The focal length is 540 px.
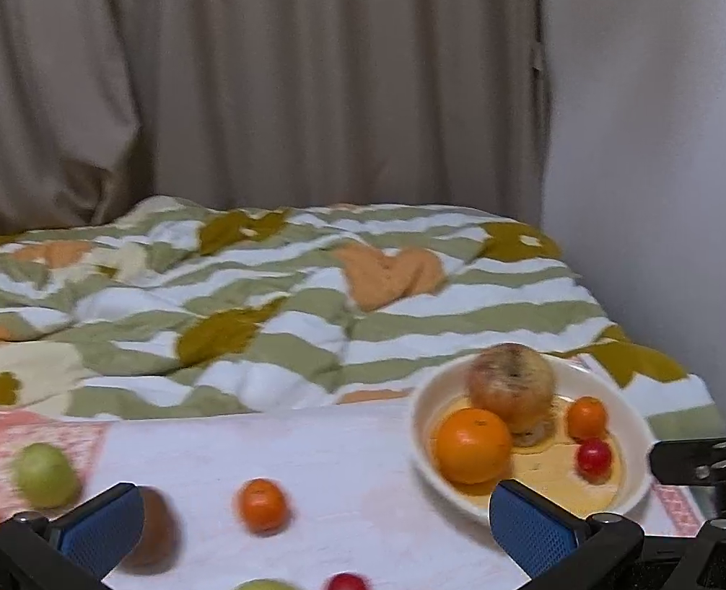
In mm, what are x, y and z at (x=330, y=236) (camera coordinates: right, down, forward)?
(-72, -132, 1203)

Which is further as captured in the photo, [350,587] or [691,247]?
[691,247]

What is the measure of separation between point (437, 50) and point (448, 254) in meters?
0.667

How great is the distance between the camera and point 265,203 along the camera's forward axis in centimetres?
155.7

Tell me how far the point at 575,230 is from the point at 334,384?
2.793 ft

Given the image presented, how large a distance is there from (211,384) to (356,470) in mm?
373

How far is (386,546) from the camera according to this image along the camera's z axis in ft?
1.093

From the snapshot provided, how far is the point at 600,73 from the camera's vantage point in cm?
108.5

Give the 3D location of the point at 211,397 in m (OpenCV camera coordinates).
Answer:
(-0.200, 0.133, 0.683)

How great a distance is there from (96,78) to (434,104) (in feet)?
3.015

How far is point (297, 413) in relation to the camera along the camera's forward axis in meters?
0.459

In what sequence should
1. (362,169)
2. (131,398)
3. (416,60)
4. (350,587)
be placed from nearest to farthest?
(350,587) < (131,398) < (416,60) < (362,169)

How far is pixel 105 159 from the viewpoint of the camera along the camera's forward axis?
124.6 centimetres

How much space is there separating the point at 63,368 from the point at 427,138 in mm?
1159

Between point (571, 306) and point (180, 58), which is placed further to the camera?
point (180, 58)

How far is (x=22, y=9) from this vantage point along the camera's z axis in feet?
3.409

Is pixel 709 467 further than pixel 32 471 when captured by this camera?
No

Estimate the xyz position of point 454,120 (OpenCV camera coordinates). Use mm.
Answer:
(271, -514, 1512)

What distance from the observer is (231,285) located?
1.030 m

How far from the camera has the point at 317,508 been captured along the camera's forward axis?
0.363 m

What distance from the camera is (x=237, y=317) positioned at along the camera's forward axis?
89.9cm

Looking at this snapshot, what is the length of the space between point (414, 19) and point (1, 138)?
1.151m

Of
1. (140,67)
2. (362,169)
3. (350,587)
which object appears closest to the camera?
(350,587)
